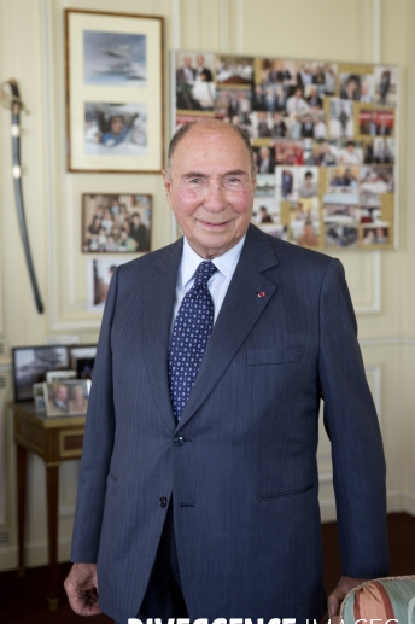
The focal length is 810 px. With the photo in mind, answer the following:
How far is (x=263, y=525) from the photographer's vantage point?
5.41 feet

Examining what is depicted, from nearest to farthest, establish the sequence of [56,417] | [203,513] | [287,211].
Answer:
[203,513] < [56,417] < [287,211]

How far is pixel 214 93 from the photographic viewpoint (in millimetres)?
4174

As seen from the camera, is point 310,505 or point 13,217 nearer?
point 310,505

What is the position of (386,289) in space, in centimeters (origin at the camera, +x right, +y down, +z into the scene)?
(104, -13, 469)

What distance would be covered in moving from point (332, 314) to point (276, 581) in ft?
1.84

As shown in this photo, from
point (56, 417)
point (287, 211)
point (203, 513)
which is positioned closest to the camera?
point (203, 513)

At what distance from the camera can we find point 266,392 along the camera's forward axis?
1.65 meters

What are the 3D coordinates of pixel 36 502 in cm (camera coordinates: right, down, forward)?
(-84, 93, 397)

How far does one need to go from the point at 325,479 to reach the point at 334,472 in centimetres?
286

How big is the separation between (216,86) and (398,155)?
118 centimetres

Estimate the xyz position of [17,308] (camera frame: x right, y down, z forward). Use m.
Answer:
(-0.92, -0.02, 3.91)

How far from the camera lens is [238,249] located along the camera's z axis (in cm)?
181

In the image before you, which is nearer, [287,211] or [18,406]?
[18,406]

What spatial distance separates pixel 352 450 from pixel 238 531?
291 mm

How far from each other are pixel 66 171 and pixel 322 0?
172cm

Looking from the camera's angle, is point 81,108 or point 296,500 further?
point 81,108

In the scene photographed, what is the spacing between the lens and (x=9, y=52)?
379cm

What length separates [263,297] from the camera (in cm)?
171

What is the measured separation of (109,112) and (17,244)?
794 millimetres

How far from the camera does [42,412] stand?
11.9 ft

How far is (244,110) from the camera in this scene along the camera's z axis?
4256mm

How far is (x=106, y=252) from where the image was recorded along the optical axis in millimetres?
4033
